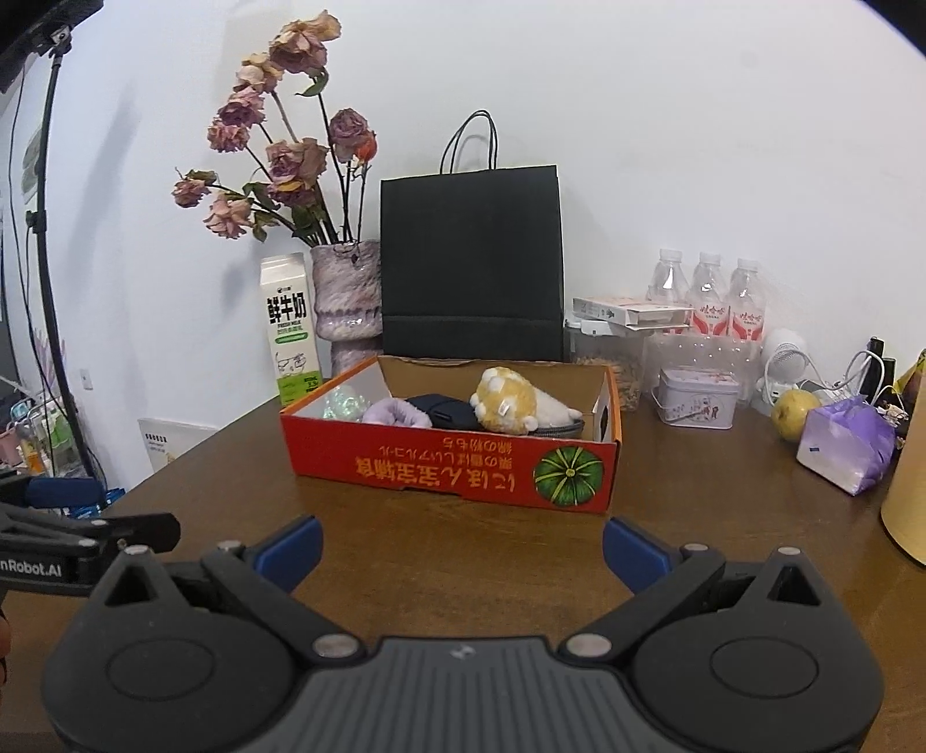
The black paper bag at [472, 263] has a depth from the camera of 539 mm.
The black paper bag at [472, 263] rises 310 mm from the table.
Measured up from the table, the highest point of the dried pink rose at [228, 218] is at 330 mm.
